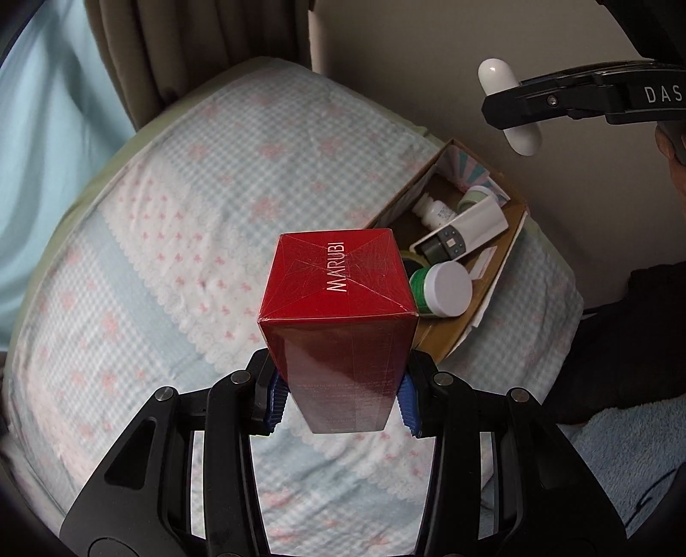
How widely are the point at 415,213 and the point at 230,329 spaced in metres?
0.333

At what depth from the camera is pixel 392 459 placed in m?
0.314

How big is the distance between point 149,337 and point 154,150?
38.2 cm

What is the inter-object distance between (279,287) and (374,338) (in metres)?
0.030

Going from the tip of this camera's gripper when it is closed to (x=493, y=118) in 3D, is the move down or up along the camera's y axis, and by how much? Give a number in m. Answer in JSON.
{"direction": "up", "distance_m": 0.101}

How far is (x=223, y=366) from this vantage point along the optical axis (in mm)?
340

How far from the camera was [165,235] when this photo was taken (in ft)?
1.249

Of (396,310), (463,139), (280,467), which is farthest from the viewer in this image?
(463,139)

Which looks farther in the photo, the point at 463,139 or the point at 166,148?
the point at 463,139

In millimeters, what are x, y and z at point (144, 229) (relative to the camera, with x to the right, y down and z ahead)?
(-365, -67, 380)

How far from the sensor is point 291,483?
11.57 inches

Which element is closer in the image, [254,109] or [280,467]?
[280,467]

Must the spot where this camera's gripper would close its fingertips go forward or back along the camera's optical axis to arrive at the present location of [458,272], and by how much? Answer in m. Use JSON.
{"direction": "forward", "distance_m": 0.171}

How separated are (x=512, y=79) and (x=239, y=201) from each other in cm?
41.0

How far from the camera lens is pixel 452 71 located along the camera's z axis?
452 millimetres

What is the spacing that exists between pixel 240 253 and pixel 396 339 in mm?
360

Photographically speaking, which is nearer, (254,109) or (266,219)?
(266,219)

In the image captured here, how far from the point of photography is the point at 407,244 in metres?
0.400

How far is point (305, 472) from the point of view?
0.989 ft

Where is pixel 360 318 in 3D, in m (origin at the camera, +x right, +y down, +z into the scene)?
(0.004, 0.013, 0.063)

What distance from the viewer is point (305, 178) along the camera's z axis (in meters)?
0.423

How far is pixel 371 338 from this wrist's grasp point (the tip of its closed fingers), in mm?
66

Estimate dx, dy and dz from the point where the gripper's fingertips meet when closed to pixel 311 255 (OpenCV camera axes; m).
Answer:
(-0.010, -0.038, -0.048)

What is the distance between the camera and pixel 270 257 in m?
0.385

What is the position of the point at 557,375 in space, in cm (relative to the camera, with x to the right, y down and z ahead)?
(42.6, 22.0, 36.2)

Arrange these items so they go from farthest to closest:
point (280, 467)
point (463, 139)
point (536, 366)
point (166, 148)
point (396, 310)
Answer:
point (463, 139) > point (166, 148) > point (536, 366) > point (280, 467) > point (396, 310)

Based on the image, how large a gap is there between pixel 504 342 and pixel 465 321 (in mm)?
167
